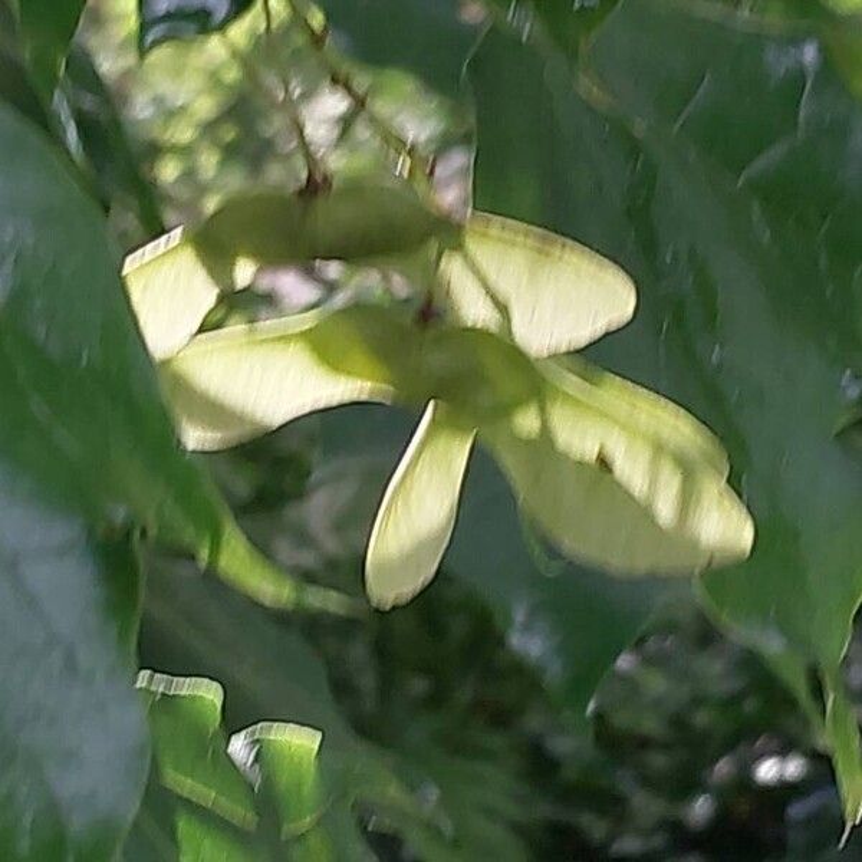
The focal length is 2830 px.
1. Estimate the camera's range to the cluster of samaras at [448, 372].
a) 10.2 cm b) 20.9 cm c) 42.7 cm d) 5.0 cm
b)
